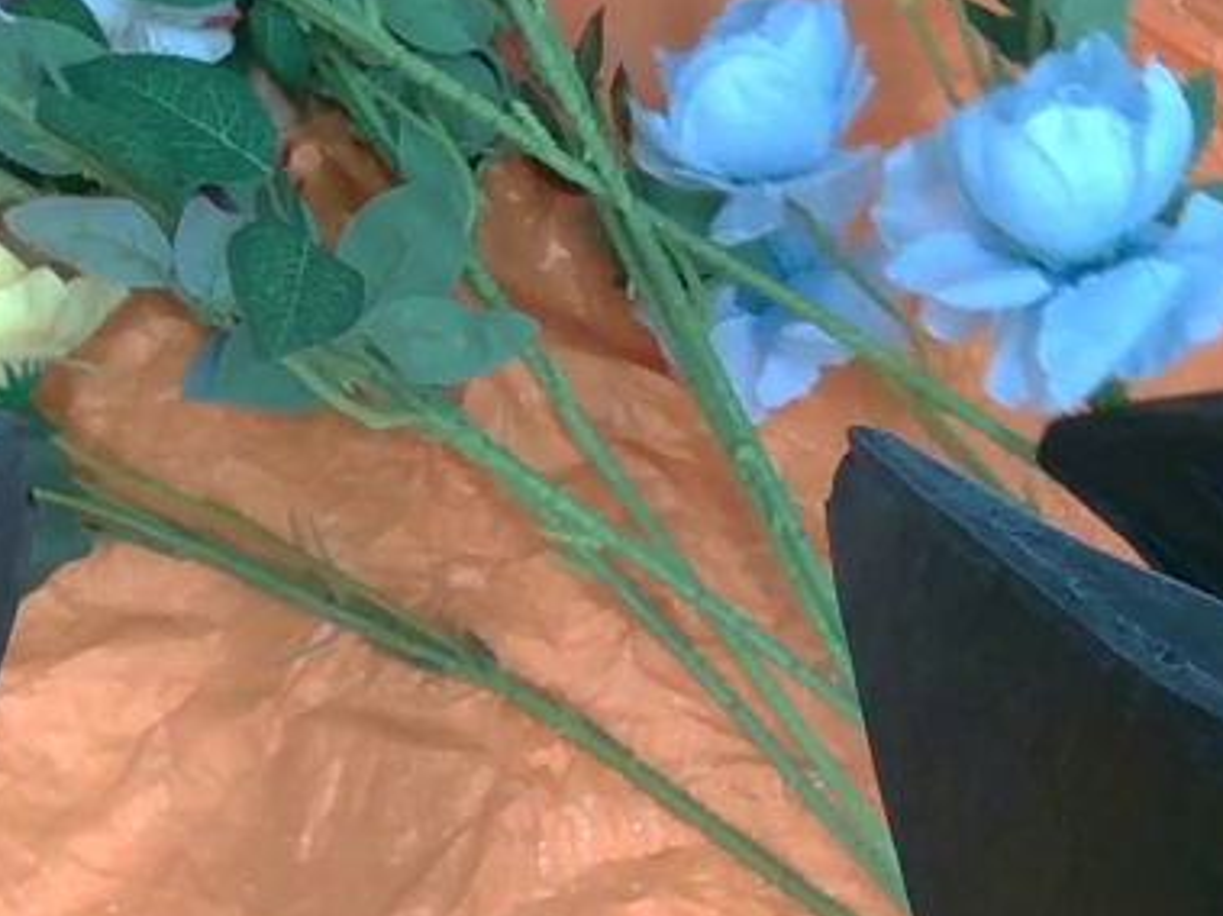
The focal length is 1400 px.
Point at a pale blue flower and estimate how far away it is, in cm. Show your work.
Location: (1047, 259)
Endpoints: (983, 98), (1153, 376)
Apparent size = √((1153 − 983)² + (376 − 98)²) = 326 px
True size ≈ 6.3 cm
Distance = focal length × true size ÷ apparent size = 1400 × 6.3 ÷ 326 = 27.1 cm
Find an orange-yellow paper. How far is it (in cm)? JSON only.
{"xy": [288, 856], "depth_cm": 35.1}
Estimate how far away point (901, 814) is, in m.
0.126
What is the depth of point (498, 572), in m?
0.380
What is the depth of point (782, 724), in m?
0.381
